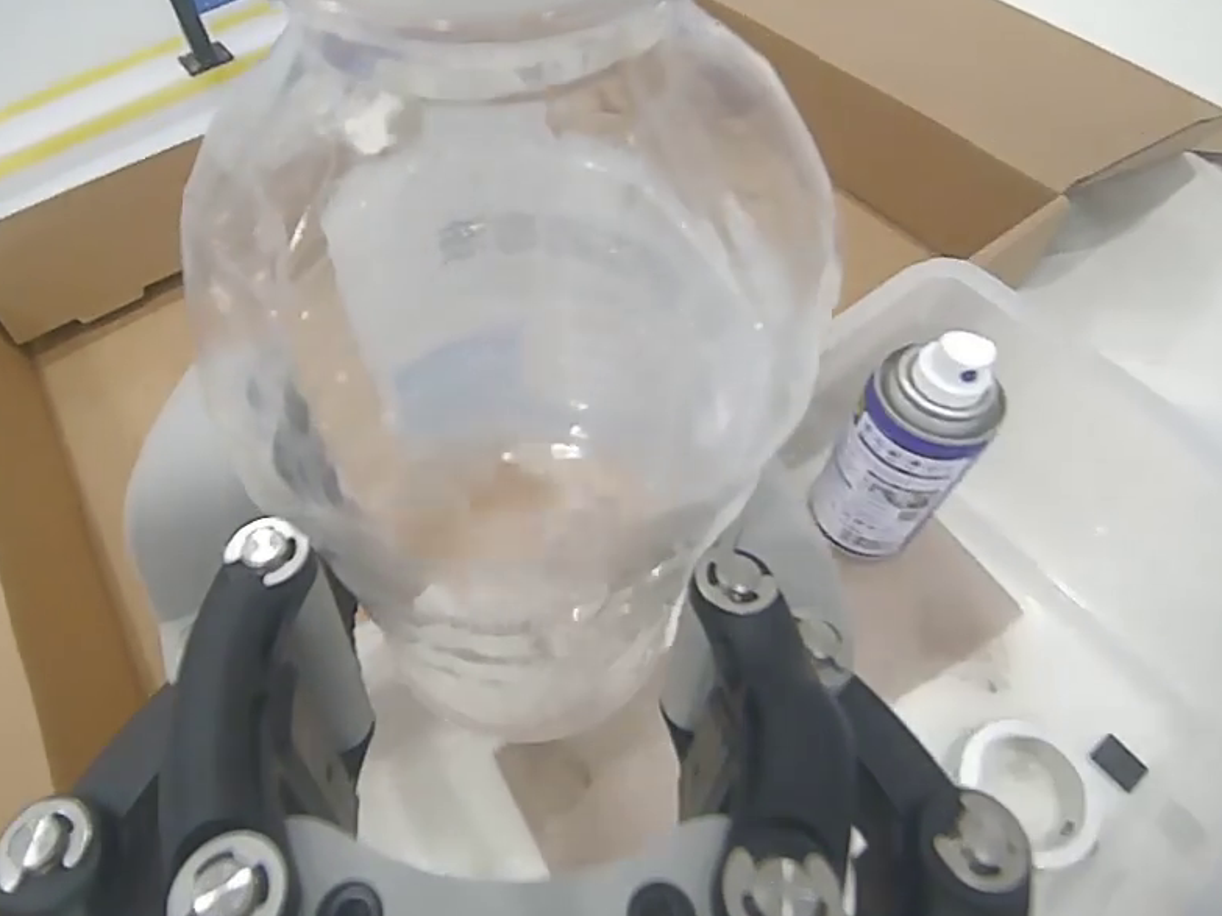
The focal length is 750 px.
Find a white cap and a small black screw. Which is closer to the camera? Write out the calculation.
White cap: pixel (952, 373), depth ≈ 23.3 cm
Small black screw: pixel (662, 910), depth ≈ 6.1 cm
Comparison: 6.1 < 23.3
Closer: small black screw
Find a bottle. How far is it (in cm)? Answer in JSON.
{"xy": [509, 264], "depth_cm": 6.9}
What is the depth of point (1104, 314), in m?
0.38
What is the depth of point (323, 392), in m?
0.08
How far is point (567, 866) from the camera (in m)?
0.26
